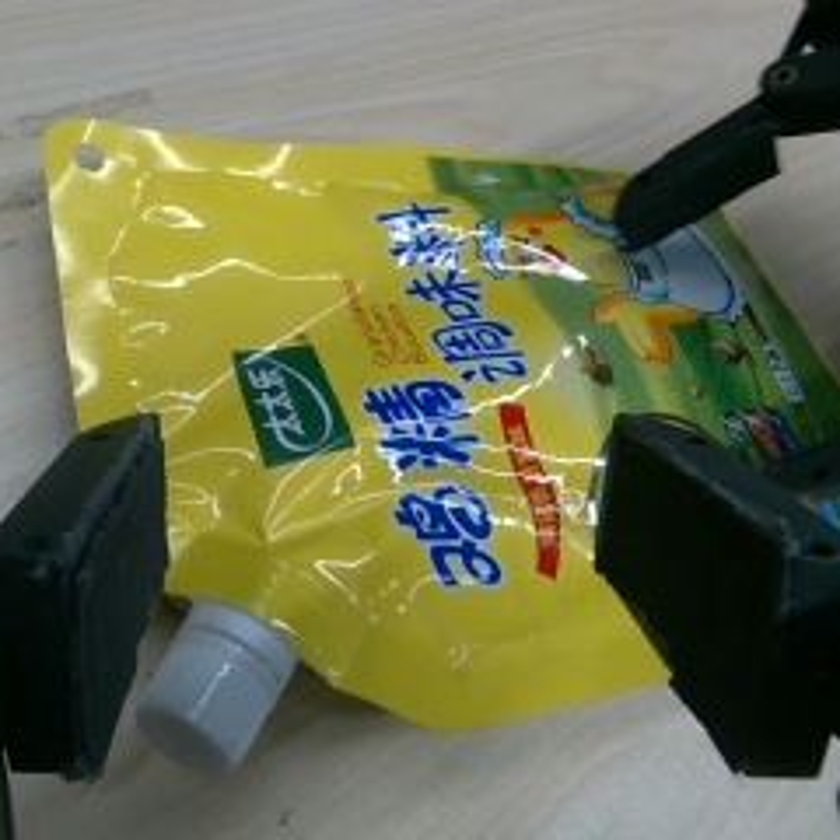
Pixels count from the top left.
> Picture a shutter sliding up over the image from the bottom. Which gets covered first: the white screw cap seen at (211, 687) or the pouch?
the white screw cap
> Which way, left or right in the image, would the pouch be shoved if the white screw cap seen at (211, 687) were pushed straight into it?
right
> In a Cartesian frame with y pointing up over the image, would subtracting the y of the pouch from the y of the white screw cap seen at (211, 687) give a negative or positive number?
negative
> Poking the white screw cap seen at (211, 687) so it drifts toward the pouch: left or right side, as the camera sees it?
left
